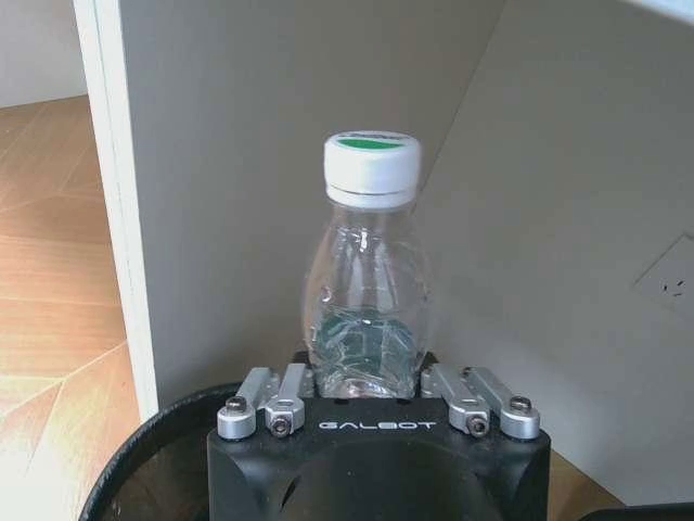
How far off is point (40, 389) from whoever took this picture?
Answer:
0.650 metres from the camera.
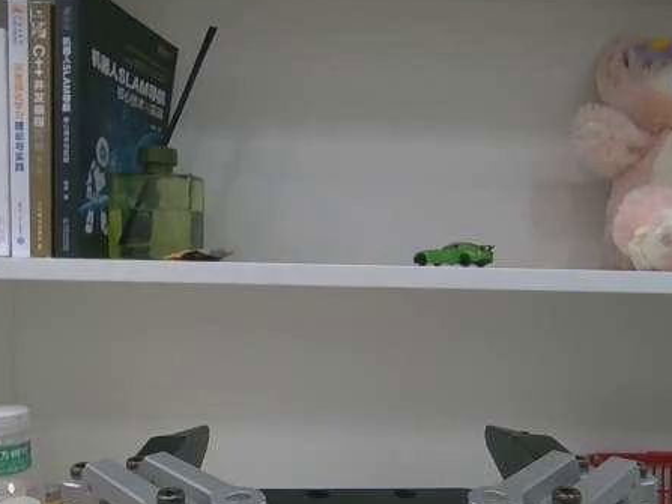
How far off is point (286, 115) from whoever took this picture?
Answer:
0.745 metres from the camera.
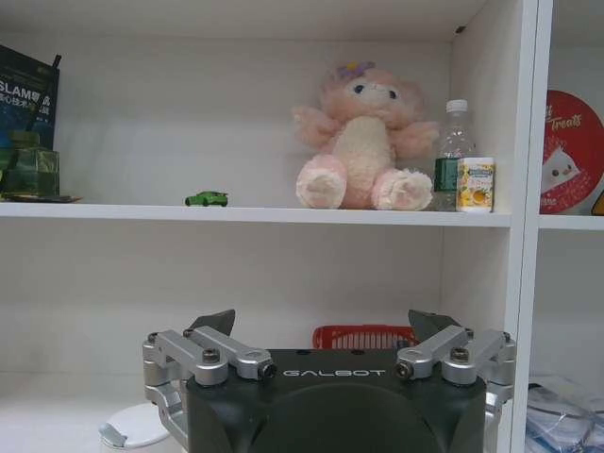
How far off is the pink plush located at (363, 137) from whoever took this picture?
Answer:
0.602 metres from the camera.
